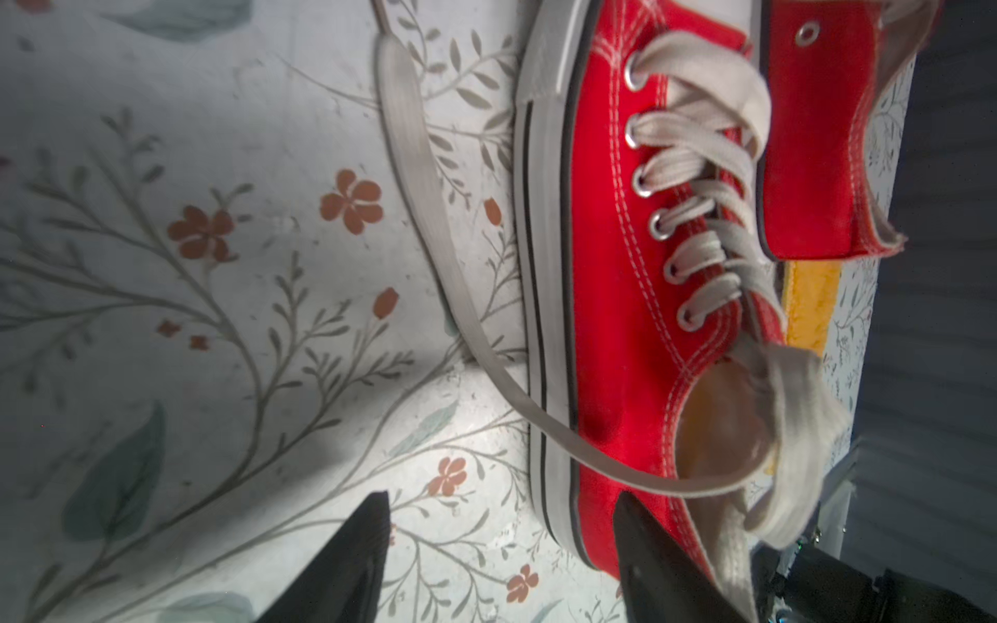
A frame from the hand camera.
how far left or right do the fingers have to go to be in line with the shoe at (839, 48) 5.8 in to the right
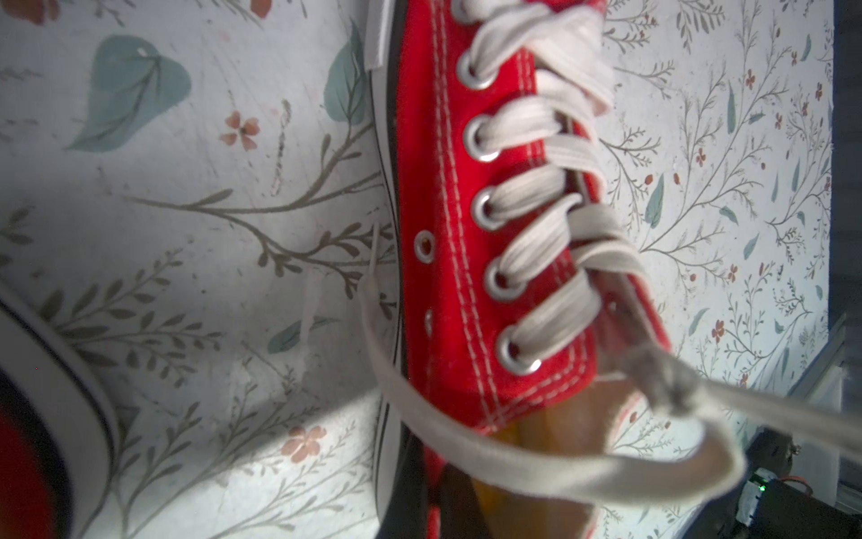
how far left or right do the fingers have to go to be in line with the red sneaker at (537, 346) 1.1 in to the right
